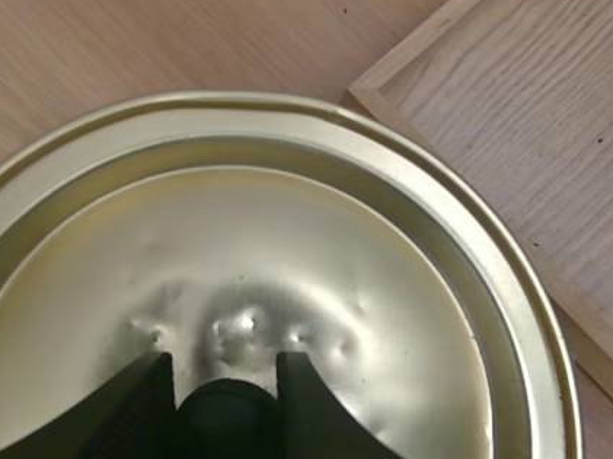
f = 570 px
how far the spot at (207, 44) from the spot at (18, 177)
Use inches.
4.5 inches
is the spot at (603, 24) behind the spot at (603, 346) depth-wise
yes
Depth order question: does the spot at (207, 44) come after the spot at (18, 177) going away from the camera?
yes
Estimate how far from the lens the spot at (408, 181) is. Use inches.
5.8 inches
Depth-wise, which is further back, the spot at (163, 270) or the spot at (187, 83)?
the spot at (187, 83)
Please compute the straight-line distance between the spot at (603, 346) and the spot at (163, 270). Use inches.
5.9 inches
